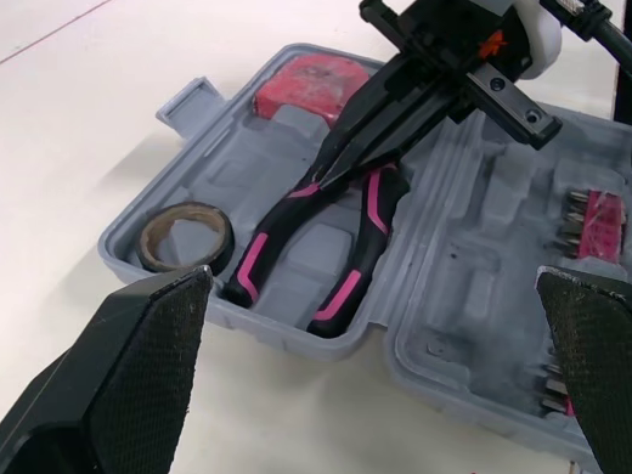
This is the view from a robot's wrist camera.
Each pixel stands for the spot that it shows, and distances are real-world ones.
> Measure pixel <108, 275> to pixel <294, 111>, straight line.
The estimated distance from pixel <294, 111> to pixel <108, 275> is 13.5 centimetres.
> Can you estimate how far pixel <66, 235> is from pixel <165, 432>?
The actual distance between pixel <165, 432> and pixel <66, 235> is close to 18.6 centimetres.
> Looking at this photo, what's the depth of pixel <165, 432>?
The distance from the camera to pixel <165, 432> is 7.7 centimetres.
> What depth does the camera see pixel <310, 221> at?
Pixel <310, 221> lies at roughly 23.3 centimetres from the camera.
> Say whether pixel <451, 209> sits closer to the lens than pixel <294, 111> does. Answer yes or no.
yes
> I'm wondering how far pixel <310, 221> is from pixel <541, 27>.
Measured point to point, pixel <541, 27> and pixel <310, 221> are 12.9 centimetres apart.
